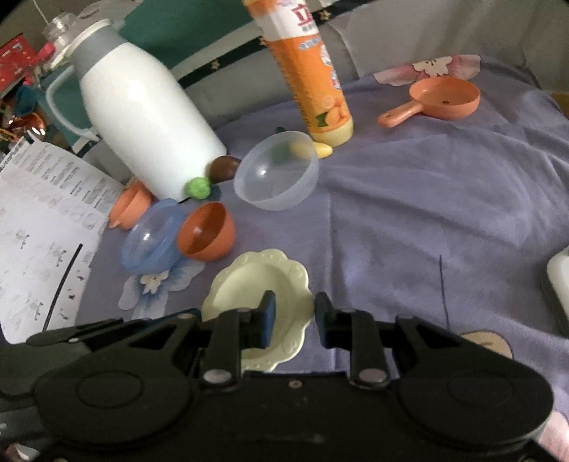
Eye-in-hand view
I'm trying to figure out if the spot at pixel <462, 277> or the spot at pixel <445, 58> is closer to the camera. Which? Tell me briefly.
The spot at pixel <462, 277> is closer to the camera.
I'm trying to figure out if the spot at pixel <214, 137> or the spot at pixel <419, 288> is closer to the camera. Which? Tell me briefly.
The spot at pixel <419, 288> is closer to the camera.
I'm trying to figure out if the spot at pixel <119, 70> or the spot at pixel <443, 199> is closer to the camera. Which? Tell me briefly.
The spot at pixel <443, 199> is closer to the camera.
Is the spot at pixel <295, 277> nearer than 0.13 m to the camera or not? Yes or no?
no
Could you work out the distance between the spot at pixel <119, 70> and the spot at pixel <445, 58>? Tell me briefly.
Just about 0.452 m.
